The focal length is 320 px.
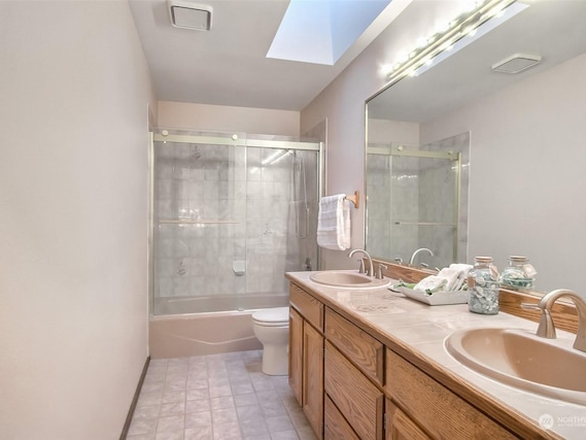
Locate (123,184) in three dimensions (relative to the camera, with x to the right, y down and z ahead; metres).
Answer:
(-0.93, -0.19, 1.75)

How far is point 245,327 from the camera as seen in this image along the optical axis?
296 cm

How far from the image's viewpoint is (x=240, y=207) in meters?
3.40

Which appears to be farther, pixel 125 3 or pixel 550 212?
pixel 125 3

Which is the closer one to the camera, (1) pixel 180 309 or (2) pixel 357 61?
(2) pixel 357 61

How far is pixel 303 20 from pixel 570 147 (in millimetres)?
1984

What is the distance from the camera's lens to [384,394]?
3.35 feet

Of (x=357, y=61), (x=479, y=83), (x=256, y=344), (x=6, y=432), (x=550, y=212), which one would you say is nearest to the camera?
(x=6, y=432)

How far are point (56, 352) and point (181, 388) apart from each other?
1596mm

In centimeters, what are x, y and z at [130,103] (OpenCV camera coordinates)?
(-98, -70, 191)

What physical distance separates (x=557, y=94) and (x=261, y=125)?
9.72 feet

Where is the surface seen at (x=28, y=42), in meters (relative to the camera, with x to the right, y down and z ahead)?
(-0.62, -0.42, 0.75)

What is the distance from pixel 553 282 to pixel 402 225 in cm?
91

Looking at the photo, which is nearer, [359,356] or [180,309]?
[359,356]

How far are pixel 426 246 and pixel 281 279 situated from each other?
209 centimetres

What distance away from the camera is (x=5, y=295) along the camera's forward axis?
65 cm

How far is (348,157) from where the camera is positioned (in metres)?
2.57

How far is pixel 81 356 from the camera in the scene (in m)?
1.09

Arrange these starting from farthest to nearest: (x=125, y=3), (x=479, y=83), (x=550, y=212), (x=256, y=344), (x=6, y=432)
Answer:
(x=256, y=344) → (x=125, y=3) → (x=479, y=83) → (x=550, y=212) → (x=6, y=432)

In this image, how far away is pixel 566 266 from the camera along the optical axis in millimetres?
1094

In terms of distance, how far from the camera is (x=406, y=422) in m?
0.91

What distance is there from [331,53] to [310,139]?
0.91 metres

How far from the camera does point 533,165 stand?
1.20m
